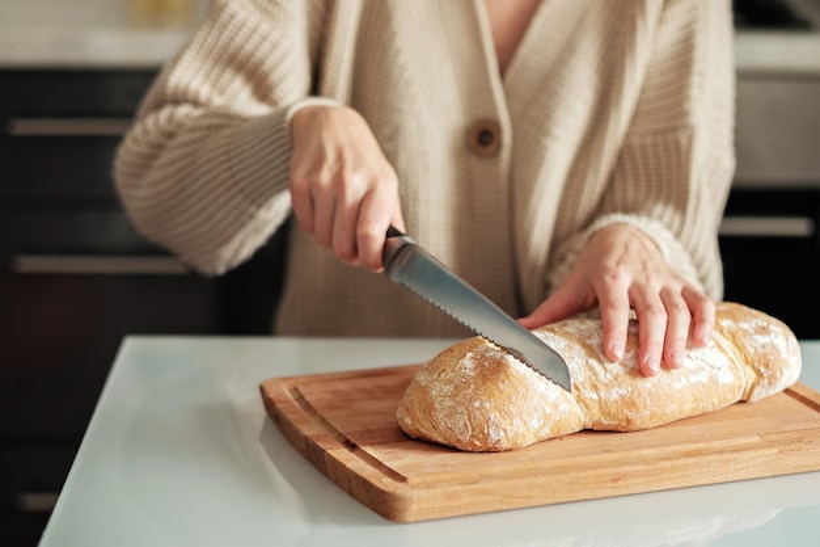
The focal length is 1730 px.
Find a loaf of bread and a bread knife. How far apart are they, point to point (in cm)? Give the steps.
Loaf of bread: pixel (601, 386), depth ~ 136.7 cm
Bread knife: pixel (468, 306), depth ~ 133.3 cm
Gap in the image plane ~ 12.5 cm
Depth gap = 136.7 - 133.3 = 3.4 cm
Straight-line distance = sqrt(gap in the image plane**2 + depth gap**2) = sqrt(12.5**2 + 3.4**2) = 13.0 cm
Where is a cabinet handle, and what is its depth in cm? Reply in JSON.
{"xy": [97, 265], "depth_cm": 242.8}
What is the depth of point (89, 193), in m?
2.411
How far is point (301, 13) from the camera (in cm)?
174.9
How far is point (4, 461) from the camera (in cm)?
241.5
